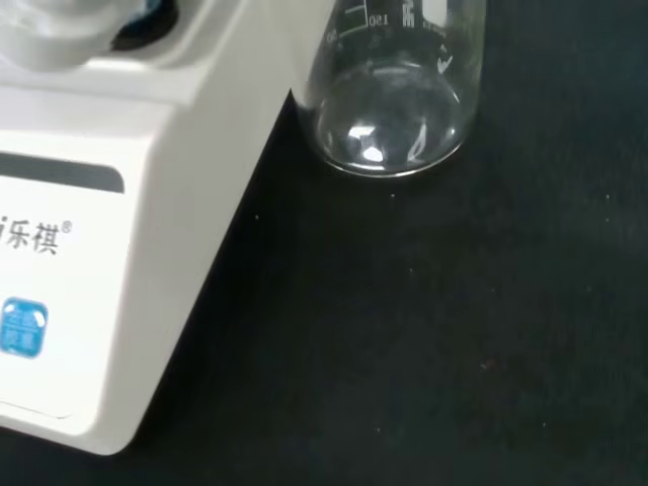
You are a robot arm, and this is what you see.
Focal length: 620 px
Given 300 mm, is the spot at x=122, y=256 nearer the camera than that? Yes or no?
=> Yes.
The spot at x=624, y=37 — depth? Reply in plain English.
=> As far as I can tell, the spot at x=624, y=37 is 236 mm from the camera.
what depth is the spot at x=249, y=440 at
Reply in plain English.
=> The estimated depth of the spot at x=249, y=440 from the camera is 176 mm.
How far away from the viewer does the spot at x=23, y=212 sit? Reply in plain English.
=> From the lens, the spot at x=23, y=212 is about 154 mm away.
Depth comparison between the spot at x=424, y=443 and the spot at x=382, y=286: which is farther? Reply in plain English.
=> Of the spot at x=424, y=443 and the spot at x=382, y=286, the one sitting further away is the spot at x=382, y=286.
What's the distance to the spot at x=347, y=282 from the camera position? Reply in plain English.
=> As far as I can tell, the spot at x=347, y=282 is 198 mm from the camera.
